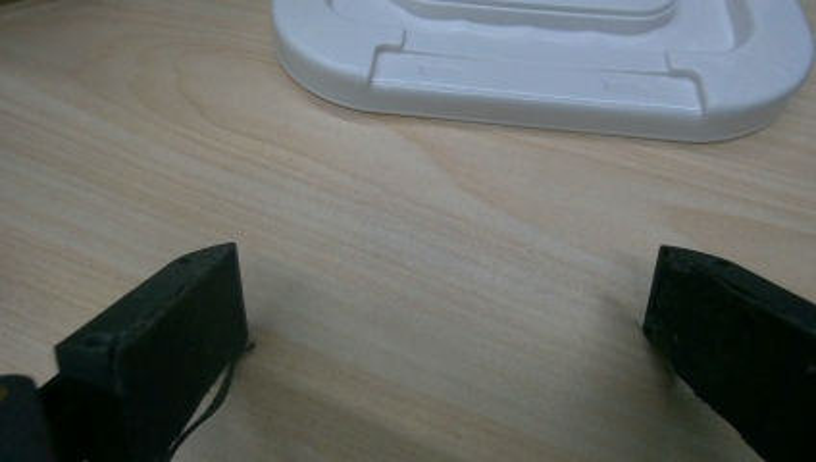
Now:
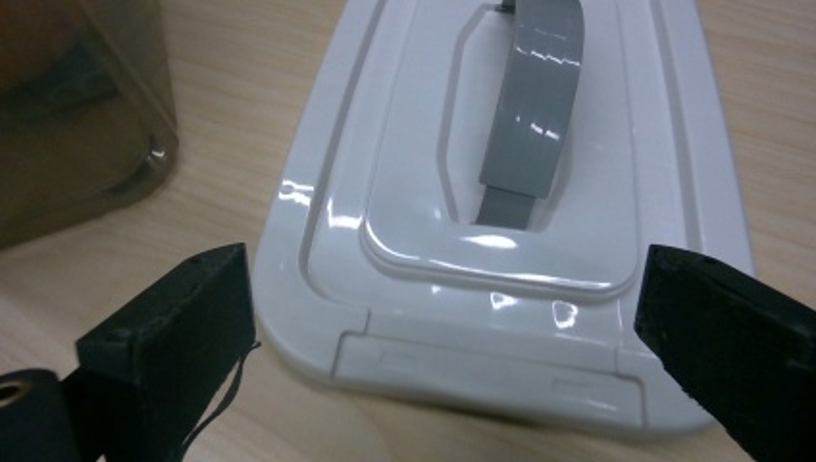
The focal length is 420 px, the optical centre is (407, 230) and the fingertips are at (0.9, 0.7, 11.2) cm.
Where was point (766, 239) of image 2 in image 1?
out of view
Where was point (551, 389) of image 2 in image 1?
[603, 91]
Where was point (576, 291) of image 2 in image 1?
[619, 15]
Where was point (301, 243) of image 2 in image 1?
out of view
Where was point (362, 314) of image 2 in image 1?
[398, 32]
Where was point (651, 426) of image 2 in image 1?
[713, 110]
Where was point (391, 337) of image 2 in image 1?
[431, 53]
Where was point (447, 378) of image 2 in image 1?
[495, 81]
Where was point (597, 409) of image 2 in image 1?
[653, 105]
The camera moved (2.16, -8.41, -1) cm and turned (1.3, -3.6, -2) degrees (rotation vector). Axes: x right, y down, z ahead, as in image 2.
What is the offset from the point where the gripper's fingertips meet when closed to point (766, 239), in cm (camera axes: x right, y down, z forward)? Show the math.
Same point in image 1: out of view, so can't triangulate
Depth by eye ≈ 15.5 cm
Right of the camera ≈ 13.4 cm
Down from the camera ≈ 0.3 cm
From the fingertips = (right, down, depth) - fingertips = (13.4, 0.3, 15.5) - (0.9, 0.7, 11.2) = (12.5, -0.4, 4.3) cm
If I closed now, would that point be between the fingertips? no
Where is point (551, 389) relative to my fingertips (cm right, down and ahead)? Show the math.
Same point in image 1: (603, 91)
Lens distortion: small
With the camera's turn undone = (603, 91) rotated by (-1.3, 3.6, 2) degrees = (639, 105)
Parallax in y = 105 - 389 = -284 px
Pixels from centre = 105 - 230 = -125 px
Depth = (focal length * move down - pixels from centre * move ahead) / parallax = (420 * (-8.41) - (-125) * (-1)) / (-284) = (-3532.2 - 125) / (-284) = -3657.2 / (-284) = 12.9 cm
Right of the camera = (x - centre x) * depth / focal length = (551 - 407) * 12.9 / 420 = 4.4 cm
Down from the camera = (y - centre y) * depth / focal length = (389 - 230) * 12.9 / 420 = 4.9 cm
From the fingertips = (right, down, depth) - fingertips = (4.4, 4.9, 12.9) - (0.9, 0.7, 11.2) = (3.5, 4.2, 1.7) cm
If I closed now, would that point be between the fingertips? no
